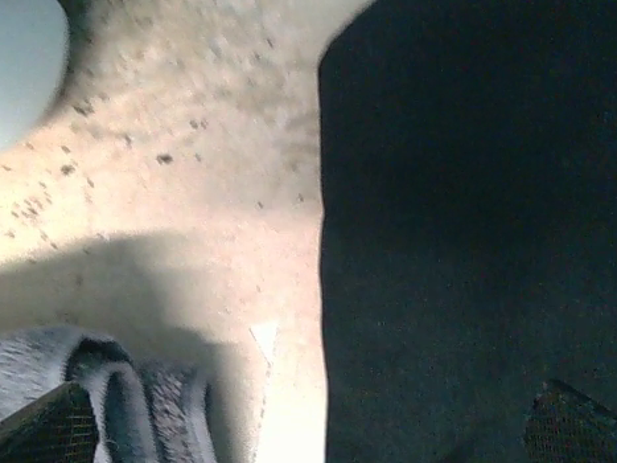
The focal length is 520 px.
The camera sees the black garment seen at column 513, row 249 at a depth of 0.17 meters.
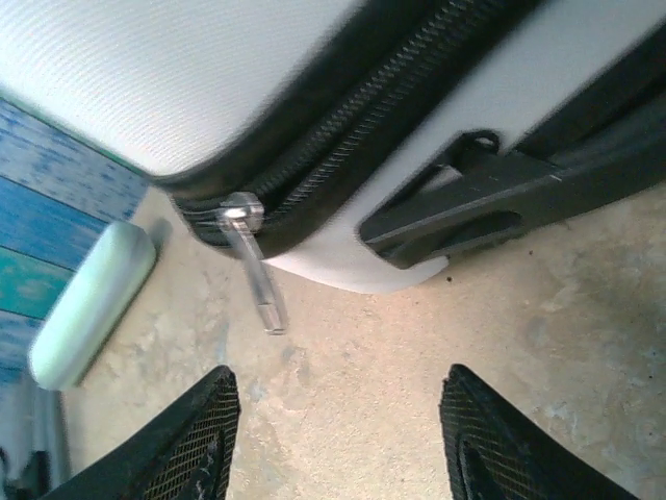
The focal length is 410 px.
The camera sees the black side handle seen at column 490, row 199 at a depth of 0.10 meters.
